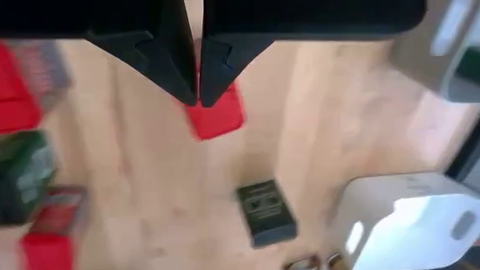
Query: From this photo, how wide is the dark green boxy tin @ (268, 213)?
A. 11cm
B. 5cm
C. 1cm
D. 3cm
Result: B. 5cm
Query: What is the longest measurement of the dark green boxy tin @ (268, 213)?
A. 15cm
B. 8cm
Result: B. 8cm
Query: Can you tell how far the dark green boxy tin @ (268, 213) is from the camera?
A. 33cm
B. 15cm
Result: A. 33cm
